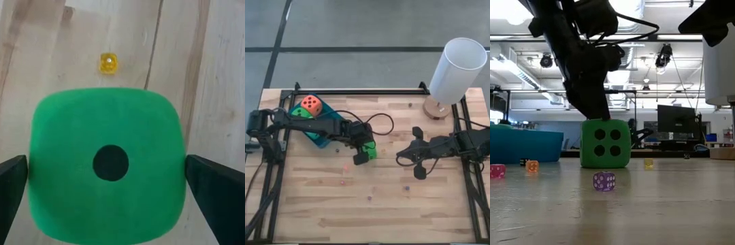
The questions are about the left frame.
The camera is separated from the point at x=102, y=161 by 10.3 cm.
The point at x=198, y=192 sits 10.2 cm from the camera.
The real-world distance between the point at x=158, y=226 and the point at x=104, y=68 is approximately 12.7 cm.
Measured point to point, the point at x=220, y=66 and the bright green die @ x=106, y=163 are 16.0 cm apart.
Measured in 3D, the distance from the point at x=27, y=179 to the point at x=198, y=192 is 8.0 cm.
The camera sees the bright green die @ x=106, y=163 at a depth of 10.4 cm.
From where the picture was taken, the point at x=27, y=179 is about 10.2 cm away.
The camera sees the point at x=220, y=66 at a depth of 21.3 cm.
